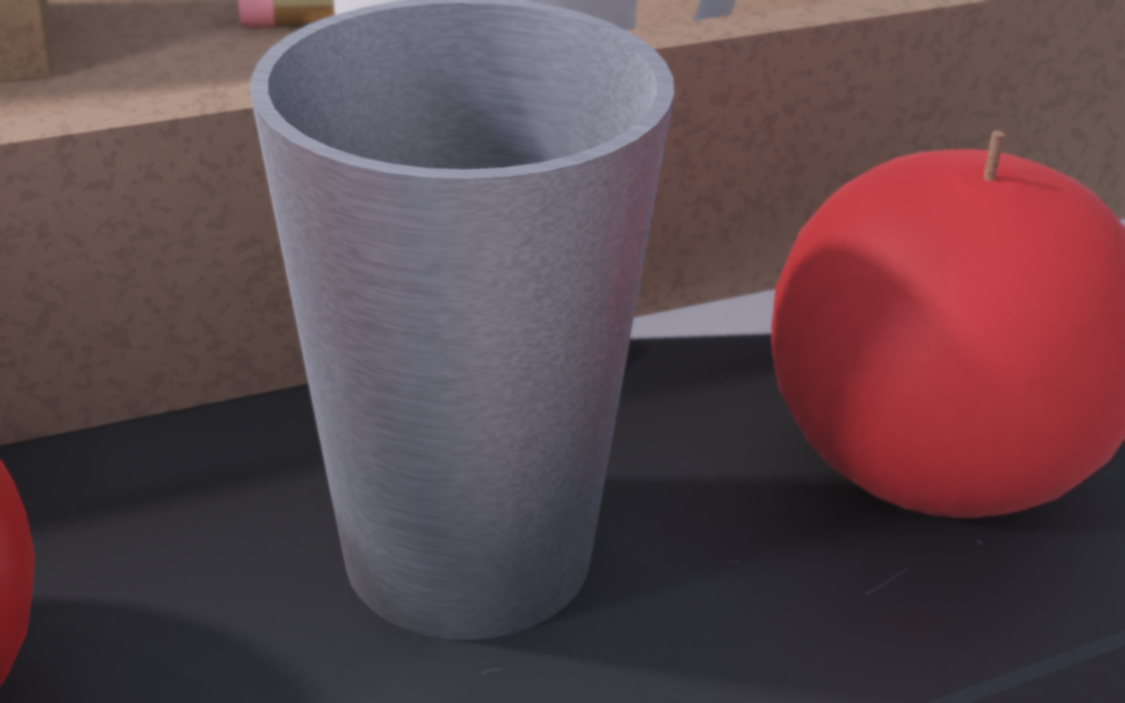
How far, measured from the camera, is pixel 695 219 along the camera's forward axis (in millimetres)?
425

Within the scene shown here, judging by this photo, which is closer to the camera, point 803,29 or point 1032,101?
point 803,29

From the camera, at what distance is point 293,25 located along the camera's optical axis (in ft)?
1.884

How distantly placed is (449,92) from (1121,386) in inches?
5.75

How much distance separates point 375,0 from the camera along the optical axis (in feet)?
1.370

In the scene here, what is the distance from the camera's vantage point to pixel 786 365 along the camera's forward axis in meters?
0.356

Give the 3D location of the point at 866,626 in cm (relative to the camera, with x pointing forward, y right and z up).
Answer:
(34.2, 6.2, -5.6)

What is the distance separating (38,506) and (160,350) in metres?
0.045

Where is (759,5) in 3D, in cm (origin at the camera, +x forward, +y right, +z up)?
(60.2, 7.1, 12.4)

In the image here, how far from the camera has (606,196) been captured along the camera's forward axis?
0.279 metres

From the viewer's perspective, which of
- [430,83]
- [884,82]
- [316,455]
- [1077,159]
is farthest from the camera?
[1077,159]

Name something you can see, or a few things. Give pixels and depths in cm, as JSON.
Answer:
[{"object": "cup", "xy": [464, 286], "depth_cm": 27.8}]

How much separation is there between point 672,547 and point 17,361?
15.2cm

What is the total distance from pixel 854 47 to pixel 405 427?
0.578ft

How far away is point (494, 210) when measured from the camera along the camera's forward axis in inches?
10.59

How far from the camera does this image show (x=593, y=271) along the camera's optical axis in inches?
11.31

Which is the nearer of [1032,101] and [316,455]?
[316,455]

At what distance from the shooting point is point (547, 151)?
0.334 m
